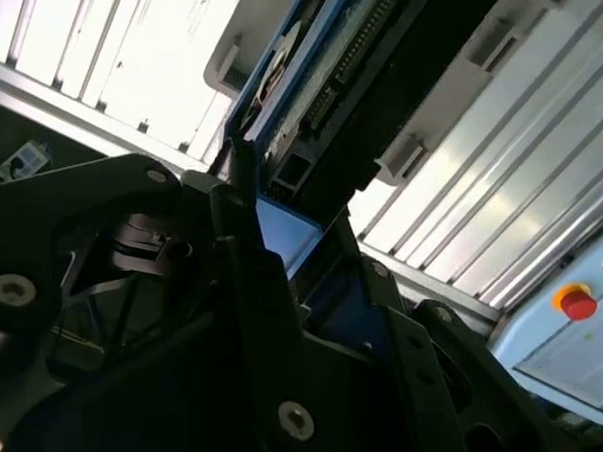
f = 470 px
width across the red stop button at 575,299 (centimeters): 3
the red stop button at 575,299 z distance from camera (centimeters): 46
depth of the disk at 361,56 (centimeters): 11
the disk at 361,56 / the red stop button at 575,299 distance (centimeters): 47
